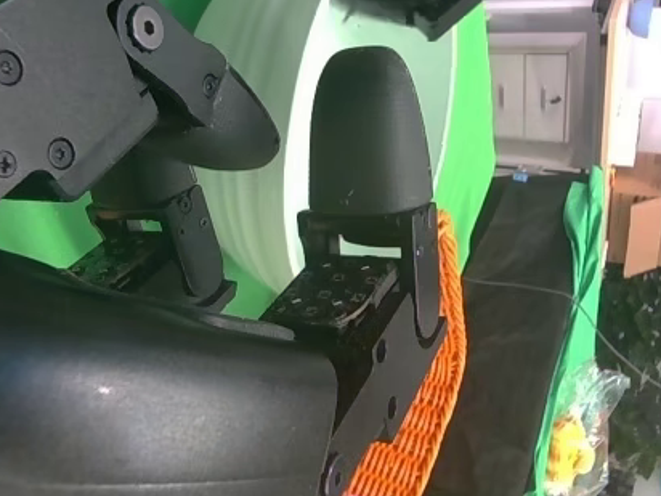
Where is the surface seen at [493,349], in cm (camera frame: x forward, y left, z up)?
(114.3, -29.8, -18.4)

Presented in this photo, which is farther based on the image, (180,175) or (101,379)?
(180,175)

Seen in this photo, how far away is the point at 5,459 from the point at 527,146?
253.7 centimetres

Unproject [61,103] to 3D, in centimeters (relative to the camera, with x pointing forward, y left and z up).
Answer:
(10.4, 4.5, 2.4)

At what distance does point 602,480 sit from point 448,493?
0.397m

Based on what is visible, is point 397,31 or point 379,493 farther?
point 379,493

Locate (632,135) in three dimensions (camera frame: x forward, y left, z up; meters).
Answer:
(2.326, -1.151, 0.428)

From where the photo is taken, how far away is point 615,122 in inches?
87.60

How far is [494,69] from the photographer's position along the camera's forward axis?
2348mm

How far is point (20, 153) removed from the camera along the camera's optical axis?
97 millimetres

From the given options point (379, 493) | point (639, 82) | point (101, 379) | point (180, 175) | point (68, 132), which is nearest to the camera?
point (101, 379)

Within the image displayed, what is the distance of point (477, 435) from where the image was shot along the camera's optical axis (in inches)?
40.55

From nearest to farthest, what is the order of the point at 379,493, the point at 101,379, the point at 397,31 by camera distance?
the point at 101,379, the point at 397,31, the point at 379,493

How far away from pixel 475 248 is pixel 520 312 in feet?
0.614

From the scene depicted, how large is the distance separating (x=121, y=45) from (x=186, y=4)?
0.682 feet

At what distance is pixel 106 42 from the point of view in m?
0.111

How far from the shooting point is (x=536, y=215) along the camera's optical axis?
1.340 meters

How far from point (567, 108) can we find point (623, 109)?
0.204m

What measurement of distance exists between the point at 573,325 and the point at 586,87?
137.6 centimetres

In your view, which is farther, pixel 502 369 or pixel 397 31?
pixel 502 369

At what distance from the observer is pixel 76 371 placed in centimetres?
7.2

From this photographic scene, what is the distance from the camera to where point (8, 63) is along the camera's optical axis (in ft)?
0.308

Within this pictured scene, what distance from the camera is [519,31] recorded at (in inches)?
89.00
